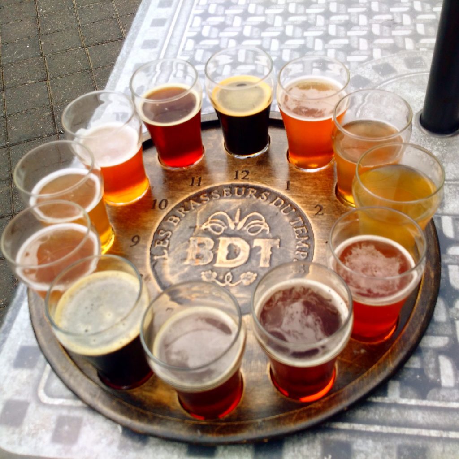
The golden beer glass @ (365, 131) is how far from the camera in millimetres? 666 mm.
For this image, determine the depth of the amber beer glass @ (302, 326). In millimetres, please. 535 mm.
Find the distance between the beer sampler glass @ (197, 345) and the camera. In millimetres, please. 541 mm.
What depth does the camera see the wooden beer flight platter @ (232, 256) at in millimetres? 632 mm.
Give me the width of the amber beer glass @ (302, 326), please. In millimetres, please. 69 mm.
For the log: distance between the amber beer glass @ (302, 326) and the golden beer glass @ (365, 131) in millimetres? 211 mm.
